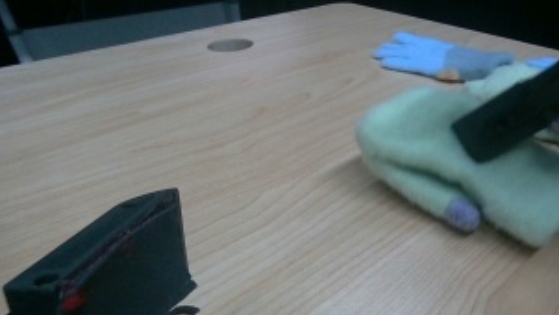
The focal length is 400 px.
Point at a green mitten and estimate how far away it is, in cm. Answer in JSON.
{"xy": [526, 188], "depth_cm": 18.2}
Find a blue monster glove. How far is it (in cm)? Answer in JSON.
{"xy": [432, 58], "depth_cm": 37.2}
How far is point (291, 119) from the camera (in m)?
0.293
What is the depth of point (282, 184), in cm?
22.6
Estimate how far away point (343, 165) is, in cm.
24.2
